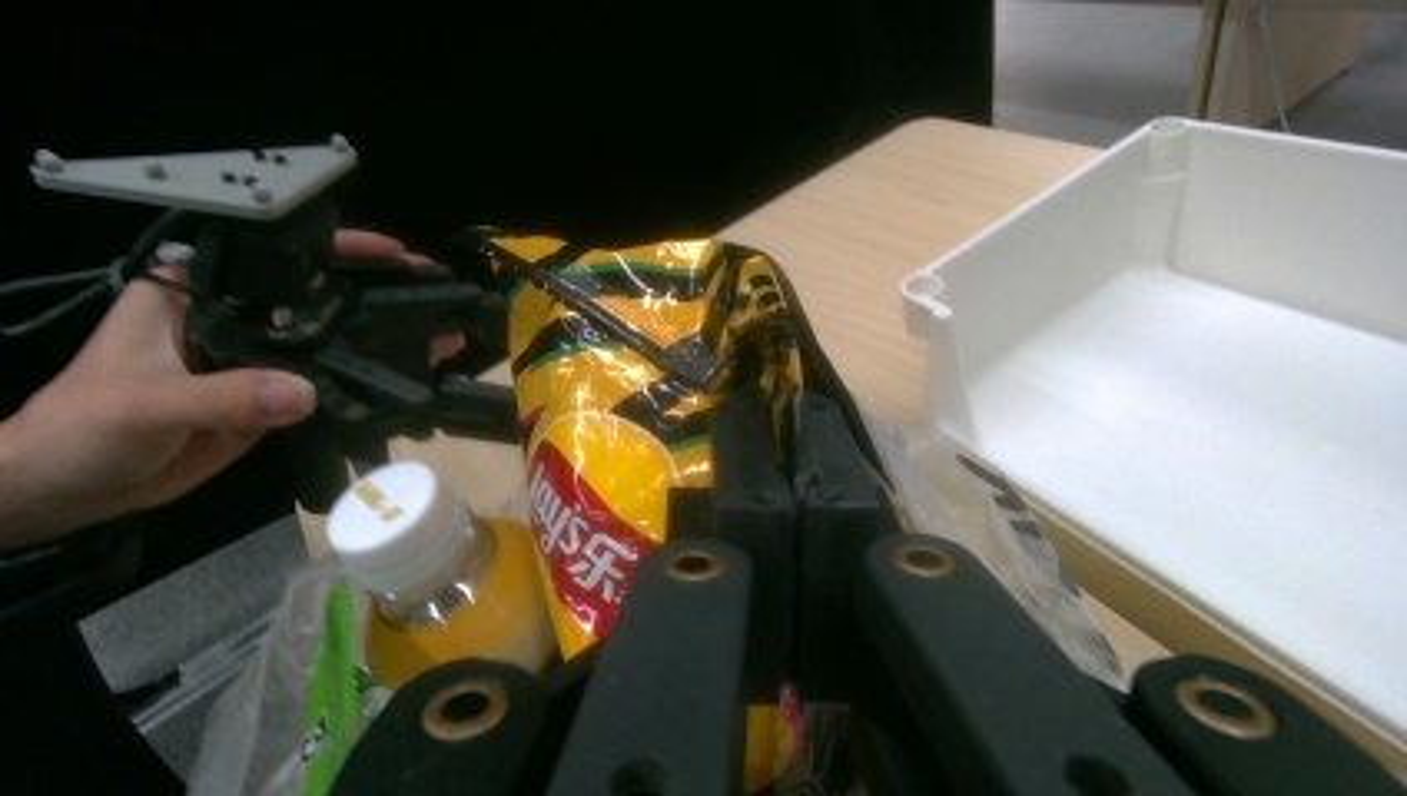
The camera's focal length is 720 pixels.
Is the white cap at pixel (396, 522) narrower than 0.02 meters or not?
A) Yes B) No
B) No
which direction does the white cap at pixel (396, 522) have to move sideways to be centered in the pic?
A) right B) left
A) right
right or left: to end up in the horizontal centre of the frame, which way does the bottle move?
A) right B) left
A) right
